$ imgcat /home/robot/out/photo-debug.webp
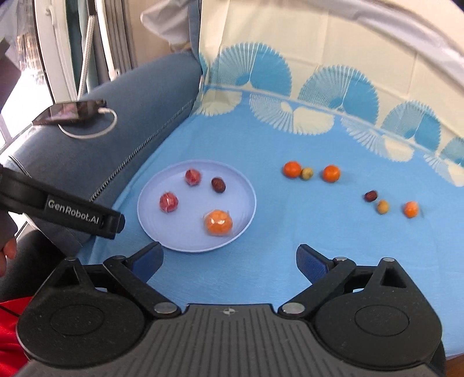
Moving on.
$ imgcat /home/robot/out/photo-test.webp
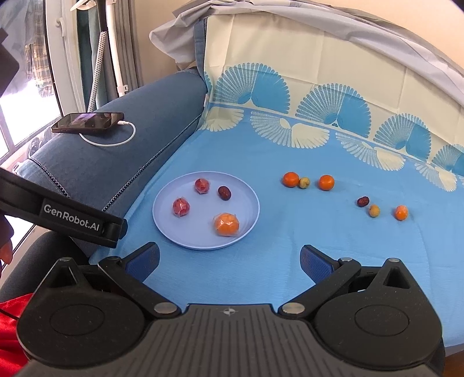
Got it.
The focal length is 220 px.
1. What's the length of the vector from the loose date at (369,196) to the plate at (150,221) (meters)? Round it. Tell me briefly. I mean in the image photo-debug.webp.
It's about 0.43 m.
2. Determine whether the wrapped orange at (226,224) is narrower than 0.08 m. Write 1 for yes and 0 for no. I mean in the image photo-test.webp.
1
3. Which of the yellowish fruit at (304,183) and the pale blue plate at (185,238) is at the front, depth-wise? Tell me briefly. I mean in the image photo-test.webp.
The pale blue plate is the nearer one.
